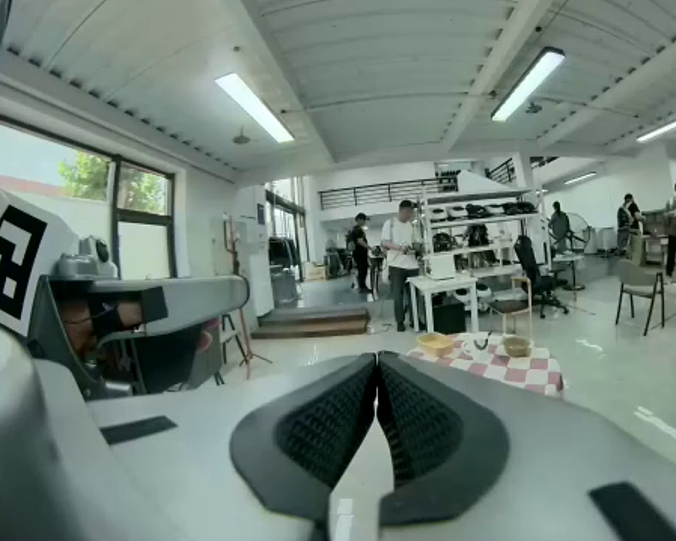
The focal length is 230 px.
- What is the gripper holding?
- Nothing
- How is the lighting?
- Bright, with ceiling lights and daylight
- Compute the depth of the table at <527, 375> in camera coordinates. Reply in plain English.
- The z-distance from the camera to the table at <527, 375> is 0.58 m.
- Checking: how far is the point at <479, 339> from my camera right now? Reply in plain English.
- The depth of the point at <479, 339> is 0.75 m.
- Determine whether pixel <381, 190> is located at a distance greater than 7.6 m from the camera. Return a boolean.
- False
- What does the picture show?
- A wide-angle view past a closed gripper into a bright workshop with people, shelves, chairs and a table with a checkered cloth.
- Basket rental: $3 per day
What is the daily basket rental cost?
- $3
